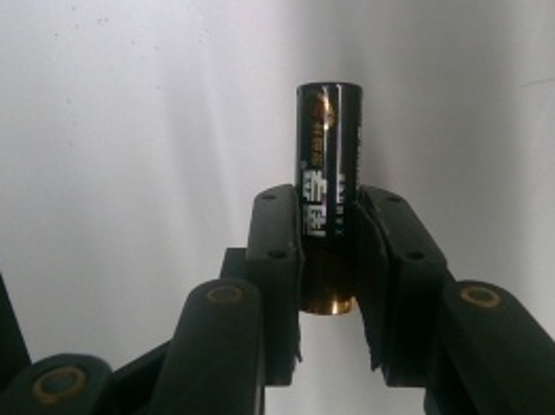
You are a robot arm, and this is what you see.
Prompt: how long is the black-and-copper battery
(in centimetres) Just the number.
Response: 4.9

Prompt: The black-and-copper battery width? (in centimetres) Just the number.
Response: 1.2

Prompt: Distance of the black-and-copper battery from the lens? (in centimetres) Just the number.
Response: 9.3

